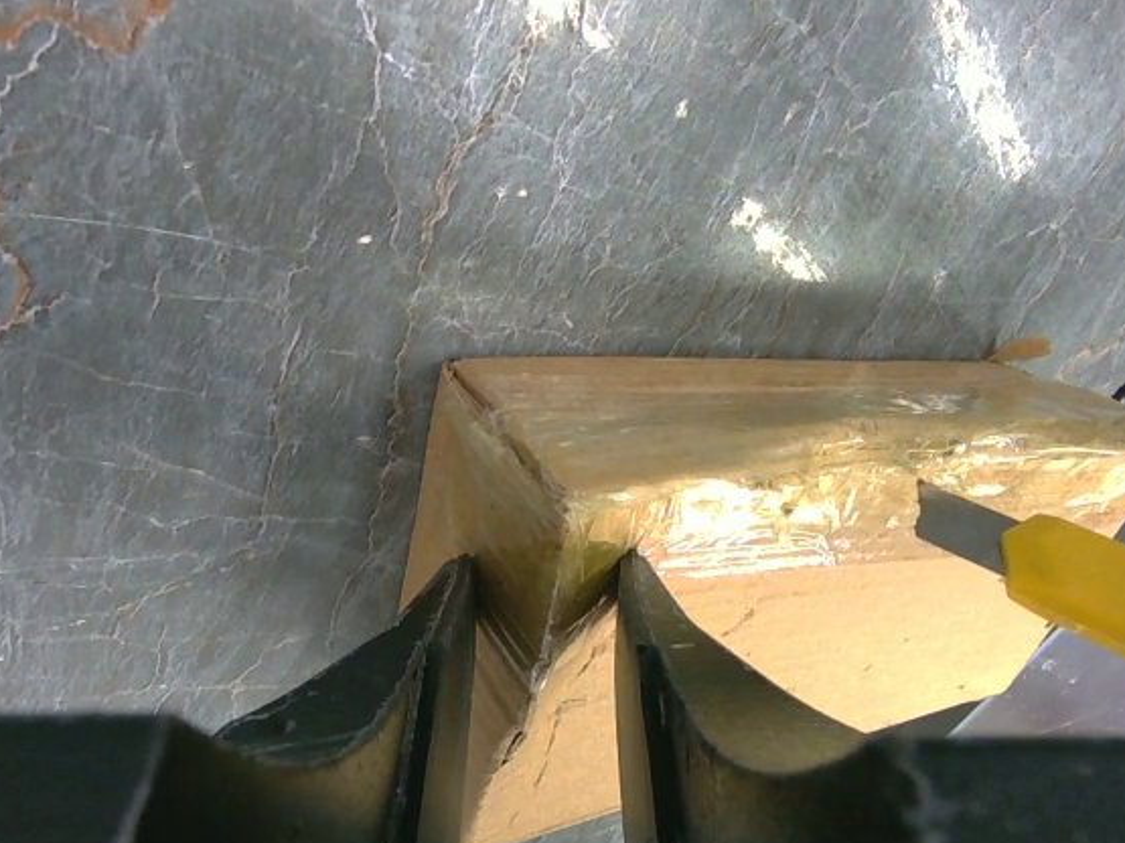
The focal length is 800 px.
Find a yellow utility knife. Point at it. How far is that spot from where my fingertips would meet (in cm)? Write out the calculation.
Where the fingertips would meet: pixel (541, 570), depth ≈ 14.9 cm
Yellow utility knife: pixel (1117, 594), depth ≈ 12.6 cm
Ahead = object depth - fingertip depth = 12.6 - 14.9 = -2.3 cm
Right of the fingertips ≈ 9.2 cm
Down from the fingertips ≈ 0.1 cm
Total distance = sqrt(ahead^2 + right^2 + down^2) = sqrt((-2.3)^2 + 9.2^2 + 0.1^2) = 9.5 cm
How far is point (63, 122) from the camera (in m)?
0.106
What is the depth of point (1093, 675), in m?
0.446
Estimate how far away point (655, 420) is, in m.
0.145
